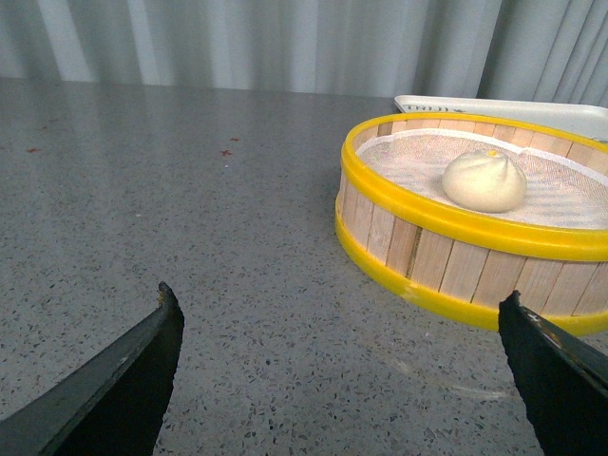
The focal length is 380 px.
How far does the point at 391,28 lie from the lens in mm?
647

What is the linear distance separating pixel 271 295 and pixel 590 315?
0.589 ft

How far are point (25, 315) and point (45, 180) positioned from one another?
0.192 metres

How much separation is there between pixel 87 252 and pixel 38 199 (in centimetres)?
10.7

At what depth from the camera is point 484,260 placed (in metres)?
0.194

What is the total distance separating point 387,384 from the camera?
0.181m

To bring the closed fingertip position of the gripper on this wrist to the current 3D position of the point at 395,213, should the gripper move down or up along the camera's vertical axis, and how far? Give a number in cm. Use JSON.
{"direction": "up", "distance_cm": 3.3}

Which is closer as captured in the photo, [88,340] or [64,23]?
[88,340]

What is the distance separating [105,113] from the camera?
1.805ft

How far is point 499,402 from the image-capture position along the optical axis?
17.5 centimetres

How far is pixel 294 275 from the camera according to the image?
24.8cm

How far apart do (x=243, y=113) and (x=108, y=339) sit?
453 mm

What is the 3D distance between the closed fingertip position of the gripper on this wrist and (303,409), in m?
0.088

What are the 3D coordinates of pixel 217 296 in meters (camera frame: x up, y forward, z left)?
(-0.038, 0.228, 0.052)

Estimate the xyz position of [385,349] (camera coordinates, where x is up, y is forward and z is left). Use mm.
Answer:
(-61, 200, -43)

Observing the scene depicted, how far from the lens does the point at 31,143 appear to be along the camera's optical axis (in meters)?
0.429

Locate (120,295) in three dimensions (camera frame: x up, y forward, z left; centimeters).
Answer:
(-3.7, 22.4, 10.9)

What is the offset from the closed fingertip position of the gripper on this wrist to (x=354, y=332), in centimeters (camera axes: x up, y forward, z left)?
(-3.3, 10.7, -1.9)

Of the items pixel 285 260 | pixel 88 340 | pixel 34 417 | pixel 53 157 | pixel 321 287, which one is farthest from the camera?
pixel 53 157

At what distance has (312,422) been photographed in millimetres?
163

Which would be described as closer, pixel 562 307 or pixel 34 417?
pixel 34 417

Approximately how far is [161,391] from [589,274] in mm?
205

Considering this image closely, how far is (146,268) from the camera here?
248 millimetres

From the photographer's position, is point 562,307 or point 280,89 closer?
point 562,307

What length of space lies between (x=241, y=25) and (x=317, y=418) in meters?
0.671

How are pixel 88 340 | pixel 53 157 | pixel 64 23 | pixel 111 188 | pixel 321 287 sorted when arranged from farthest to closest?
1. pixel 64 23
2. pixel 53 157
3. pixel 111 188
4. pixel 321 287
5. pixel 88 340

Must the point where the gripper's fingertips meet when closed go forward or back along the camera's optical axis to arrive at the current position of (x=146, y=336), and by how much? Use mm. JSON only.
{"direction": "back", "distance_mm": 21}
